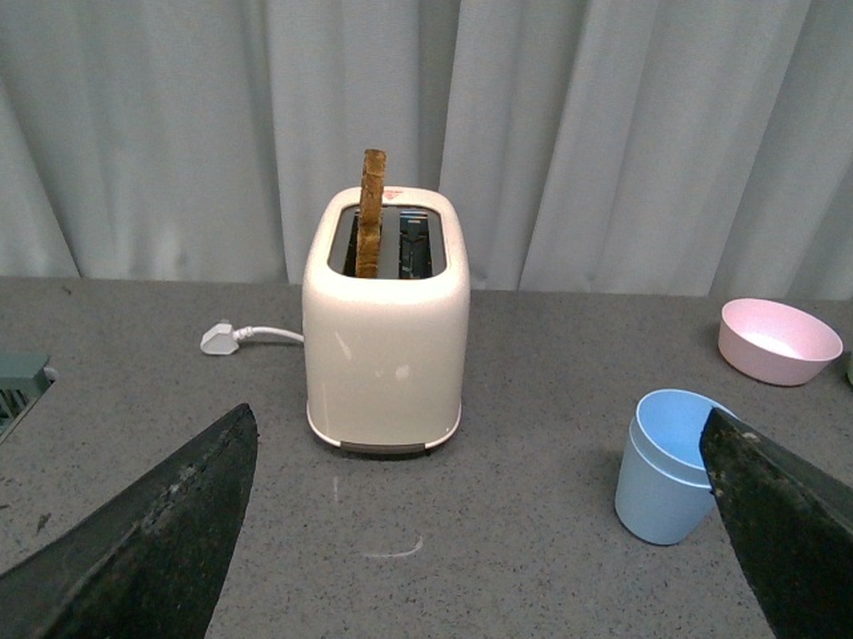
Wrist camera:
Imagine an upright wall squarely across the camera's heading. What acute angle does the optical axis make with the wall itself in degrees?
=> 57°
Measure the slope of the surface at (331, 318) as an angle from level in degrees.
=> 81°
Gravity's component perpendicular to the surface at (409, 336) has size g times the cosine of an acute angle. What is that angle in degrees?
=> 87°
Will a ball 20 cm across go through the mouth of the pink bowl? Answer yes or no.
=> No
